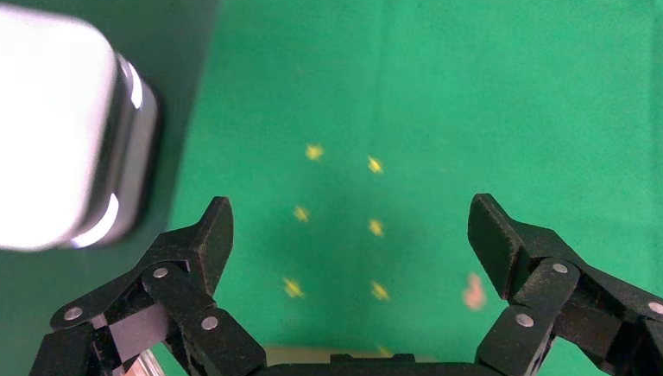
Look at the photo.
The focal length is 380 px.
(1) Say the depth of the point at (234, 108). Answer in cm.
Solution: 37.6cm.
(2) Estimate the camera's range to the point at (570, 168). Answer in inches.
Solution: 15.6in.
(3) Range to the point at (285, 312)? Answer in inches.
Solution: 14.0in.
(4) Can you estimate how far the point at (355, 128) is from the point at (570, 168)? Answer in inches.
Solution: 9.1in.
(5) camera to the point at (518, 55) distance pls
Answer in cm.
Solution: 40.8cm.
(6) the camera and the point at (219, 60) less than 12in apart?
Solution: No.
